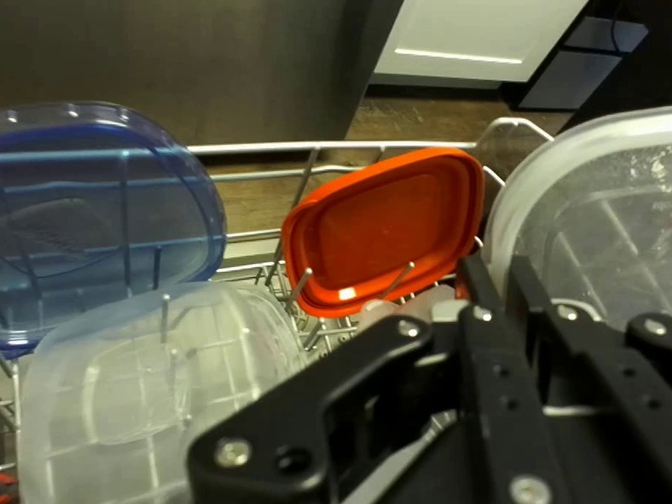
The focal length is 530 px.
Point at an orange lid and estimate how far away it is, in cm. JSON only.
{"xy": [387, 233], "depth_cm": 42.8}
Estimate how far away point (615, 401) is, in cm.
9.0
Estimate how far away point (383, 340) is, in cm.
11.6
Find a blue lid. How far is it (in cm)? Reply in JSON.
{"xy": [72, 229], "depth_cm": 29.4}
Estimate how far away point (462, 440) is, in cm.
8.9
